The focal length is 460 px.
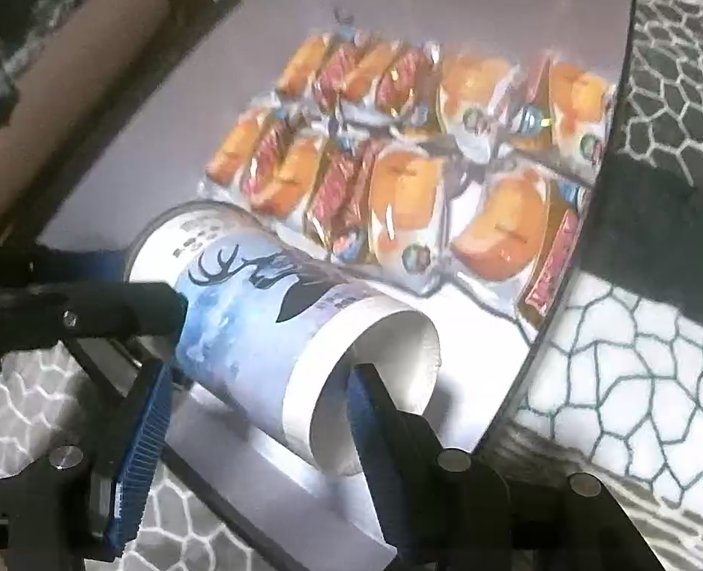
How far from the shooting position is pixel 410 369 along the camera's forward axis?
148 mm

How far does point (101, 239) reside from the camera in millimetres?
283

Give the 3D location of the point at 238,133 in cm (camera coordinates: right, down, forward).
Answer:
(-8.1, -11.3, 32.1)

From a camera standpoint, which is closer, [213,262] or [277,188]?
[213,262]

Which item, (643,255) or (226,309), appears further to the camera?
(643,255)

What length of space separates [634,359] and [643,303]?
1.26 inches

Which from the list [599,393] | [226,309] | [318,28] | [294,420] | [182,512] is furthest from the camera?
[318,28]

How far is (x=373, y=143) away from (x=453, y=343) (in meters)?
0.13

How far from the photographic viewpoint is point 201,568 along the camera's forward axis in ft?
0.74

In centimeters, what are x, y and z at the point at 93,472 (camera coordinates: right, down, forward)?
(-4.5, 3.5, 6.9)

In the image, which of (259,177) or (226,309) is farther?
(259,177)

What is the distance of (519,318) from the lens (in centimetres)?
22.7

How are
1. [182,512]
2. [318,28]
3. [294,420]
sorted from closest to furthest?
[294,420]
[182,512]
[318,28]

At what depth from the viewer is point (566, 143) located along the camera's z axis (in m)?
0.24

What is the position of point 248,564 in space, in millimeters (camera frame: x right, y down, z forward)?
(-49, 159, 222)

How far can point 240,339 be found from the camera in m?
0.14

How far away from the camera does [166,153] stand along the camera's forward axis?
0.989 ft

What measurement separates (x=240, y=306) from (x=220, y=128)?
0.780ft

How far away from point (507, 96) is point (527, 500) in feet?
0.85

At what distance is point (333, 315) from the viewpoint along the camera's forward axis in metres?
0.13

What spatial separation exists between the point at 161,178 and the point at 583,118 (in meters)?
0.29

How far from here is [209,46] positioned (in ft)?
0.96

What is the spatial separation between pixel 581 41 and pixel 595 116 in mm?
57
